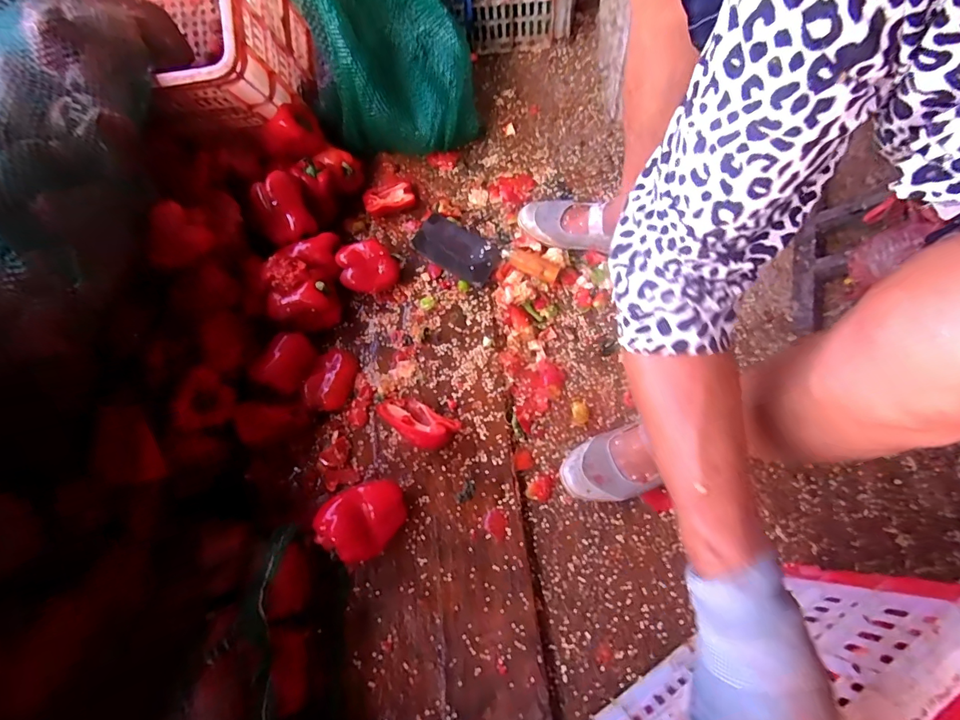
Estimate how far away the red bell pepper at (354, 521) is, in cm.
57.1
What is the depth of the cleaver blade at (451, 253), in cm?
74.3
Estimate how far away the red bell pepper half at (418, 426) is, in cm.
61.7
